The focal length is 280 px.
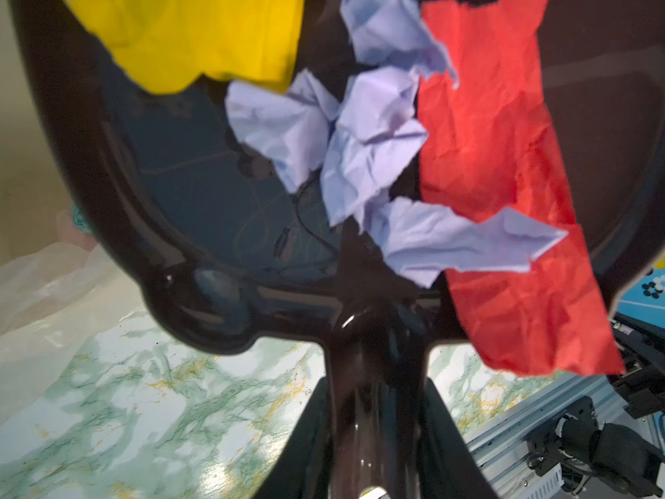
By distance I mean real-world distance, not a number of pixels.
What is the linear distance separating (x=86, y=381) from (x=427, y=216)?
0.441 m

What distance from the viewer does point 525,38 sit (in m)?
0.058

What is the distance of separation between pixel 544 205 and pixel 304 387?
413 mm

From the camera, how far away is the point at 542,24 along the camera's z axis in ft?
0.194

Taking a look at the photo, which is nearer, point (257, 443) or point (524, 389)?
point (257, 443)

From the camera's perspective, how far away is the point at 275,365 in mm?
412

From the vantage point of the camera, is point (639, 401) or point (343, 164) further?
point (639, 401)

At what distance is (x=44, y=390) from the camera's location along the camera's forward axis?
1.169 ft

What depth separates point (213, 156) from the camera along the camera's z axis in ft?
0.255

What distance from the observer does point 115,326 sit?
37.4 centimetres

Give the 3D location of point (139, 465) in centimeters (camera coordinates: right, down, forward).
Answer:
(-21.3, 22.7, 37.0)

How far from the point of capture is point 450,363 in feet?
1.574

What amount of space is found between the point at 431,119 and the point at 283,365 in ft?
1.319

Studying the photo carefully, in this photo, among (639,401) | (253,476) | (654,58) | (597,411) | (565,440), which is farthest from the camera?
(597,411)

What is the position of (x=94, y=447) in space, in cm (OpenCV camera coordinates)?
(-25.3, 19.9, 36.2)

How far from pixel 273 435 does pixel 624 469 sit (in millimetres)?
531

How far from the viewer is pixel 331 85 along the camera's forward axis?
0.221ft

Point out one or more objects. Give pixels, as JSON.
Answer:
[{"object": "clear plastic liner", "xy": [22, 293]}]
